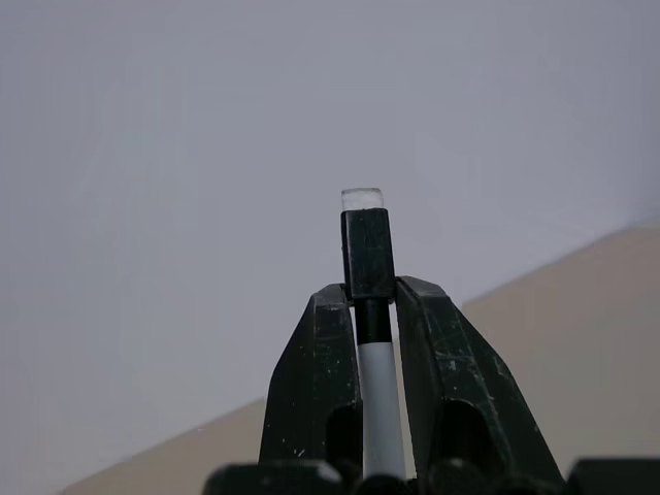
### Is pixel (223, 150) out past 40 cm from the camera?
Yes

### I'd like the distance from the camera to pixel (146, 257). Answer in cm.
About 56.0 cm

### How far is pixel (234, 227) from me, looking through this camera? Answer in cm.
About 58.9 cm

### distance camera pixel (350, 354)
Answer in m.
About 0.069 m

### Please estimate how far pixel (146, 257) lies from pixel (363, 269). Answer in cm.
About 52.8 cm

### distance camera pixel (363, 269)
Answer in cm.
About 10.1 cm

